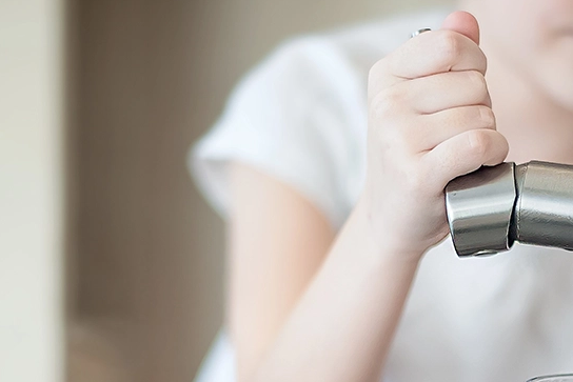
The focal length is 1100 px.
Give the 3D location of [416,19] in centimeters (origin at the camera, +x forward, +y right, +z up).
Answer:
(121, 14, 19)

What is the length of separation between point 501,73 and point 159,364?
139cm

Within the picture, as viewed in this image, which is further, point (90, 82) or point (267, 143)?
point (90, 82)

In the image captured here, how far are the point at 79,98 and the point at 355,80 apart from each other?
1259 mm

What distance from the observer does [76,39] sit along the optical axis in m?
2.25

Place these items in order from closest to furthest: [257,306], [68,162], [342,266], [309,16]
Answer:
[342,266] < [257,306] < [68,162] < [309,16]

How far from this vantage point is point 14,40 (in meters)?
1.75

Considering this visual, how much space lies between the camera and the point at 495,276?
1.09 m

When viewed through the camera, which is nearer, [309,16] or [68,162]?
[68,162]

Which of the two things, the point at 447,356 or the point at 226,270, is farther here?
the point at 226,270

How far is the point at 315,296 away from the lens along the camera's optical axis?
0.71 metres

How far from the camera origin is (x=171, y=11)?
225 centimetres

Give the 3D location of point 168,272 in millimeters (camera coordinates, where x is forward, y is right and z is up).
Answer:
(2281, -247, -169)

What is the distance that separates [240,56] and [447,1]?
0.44 meters

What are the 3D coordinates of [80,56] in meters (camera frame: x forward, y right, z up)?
(2.27, -0.43, 0.28)

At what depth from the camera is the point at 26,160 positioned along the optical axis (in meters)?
1.74

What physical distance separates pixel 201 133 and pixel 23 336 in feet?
2.21

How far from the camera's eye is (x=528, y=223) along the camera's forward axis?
0.46 meters

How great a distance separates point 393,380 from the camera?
1.06 m

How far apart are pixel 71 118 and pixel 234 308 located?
3.52 ft

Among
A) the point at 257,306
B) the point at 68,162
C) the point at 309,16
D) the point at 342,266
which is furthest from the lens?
the point at 309,16

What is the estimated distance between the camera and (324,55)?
1136 millimetres

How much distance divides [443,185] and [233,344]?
1.76 feet
